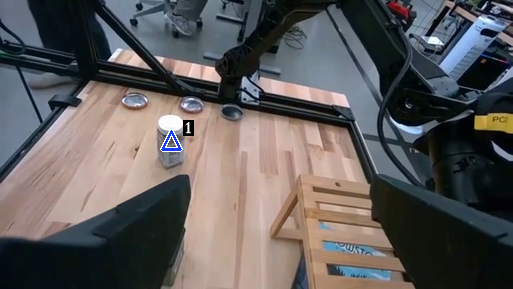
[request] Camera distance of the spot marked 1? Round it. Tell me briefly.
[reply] About 48cm from the camera.
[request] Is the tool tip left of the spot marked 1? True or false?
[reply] false
